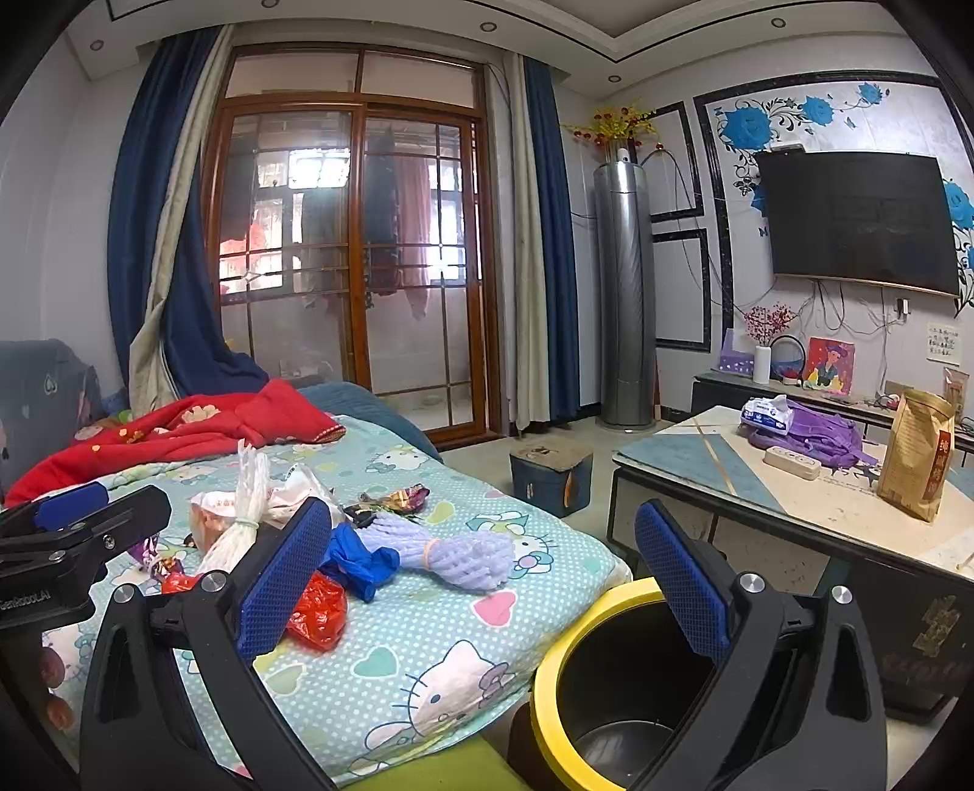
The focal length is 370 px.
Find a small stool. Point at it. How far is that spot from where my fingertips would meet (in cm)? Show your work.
Where the fingertips would meet: pixel (487, 502), depth ≈ 12.9 cm
Small stool: pixel (551, 468), depth ≈ 133.3 cm
Ahead = object depth − fingertip depth = 133.3 − 12.9 = 120.4 cm
Right of the fingertips ≈ 24.4 cm
Down from the fingertips ≈ 21.5 cm
Distance = √(ahead² + right² + down²) = √(120.4² + 24.4² + 21.5²) = 124.7 cm
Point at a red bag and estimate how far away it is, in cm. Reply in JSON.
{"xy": [320, 615], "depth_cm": 19.4}
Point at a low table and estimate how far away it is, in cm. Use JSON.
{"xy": [791, 487], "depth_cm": 59.9}
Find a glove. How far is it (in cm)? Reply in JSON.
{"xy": [360, 559], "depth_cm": 26.0}
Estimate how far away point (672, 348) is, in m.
2.318
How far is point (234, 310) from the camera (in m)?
1.576
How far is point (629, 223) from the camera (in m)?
2.098
